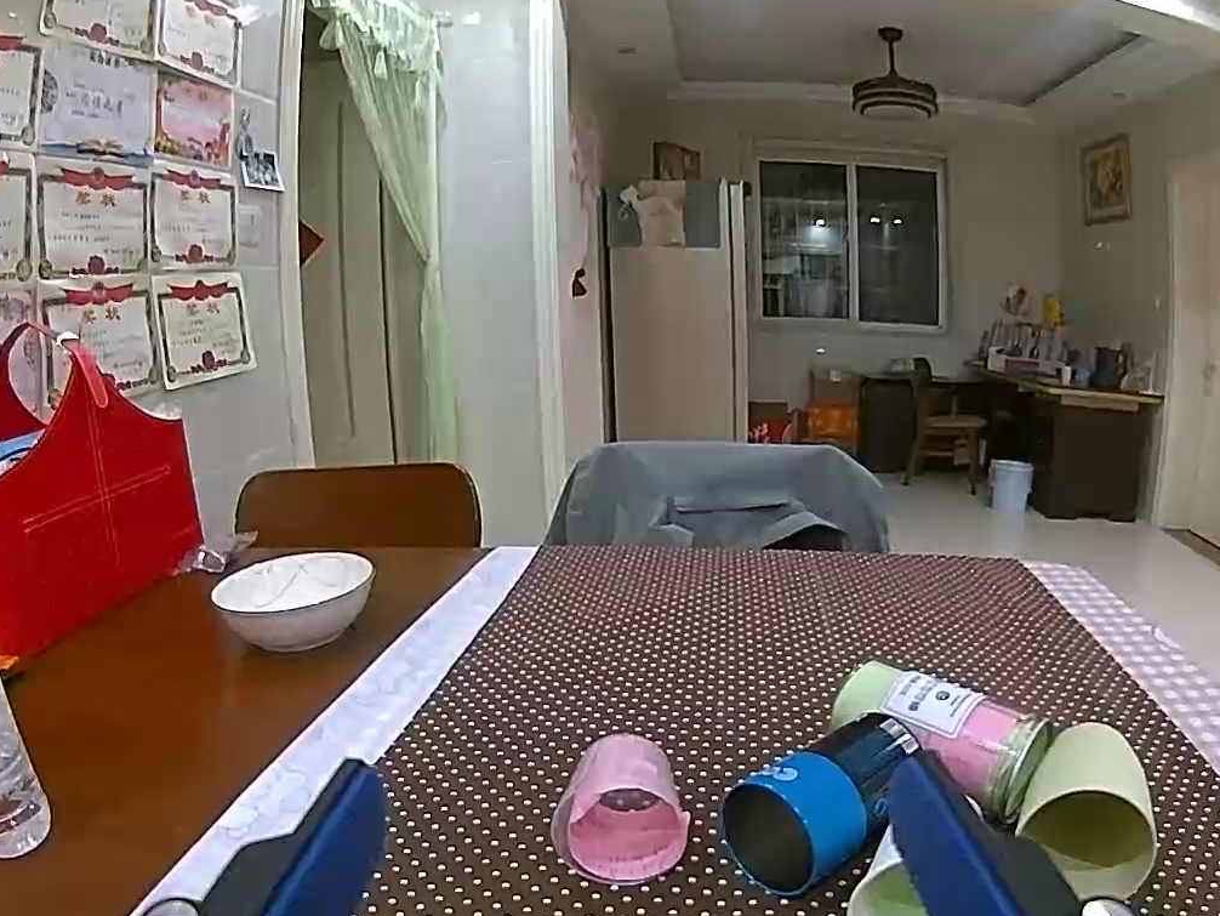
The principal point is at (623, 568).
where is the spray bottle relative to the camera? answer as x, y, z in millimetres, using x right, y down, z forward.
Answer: (-416, 142, 354)
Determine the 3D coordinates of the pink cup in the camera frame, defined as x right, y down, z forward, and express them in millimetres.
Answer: (-9, 134, 387)
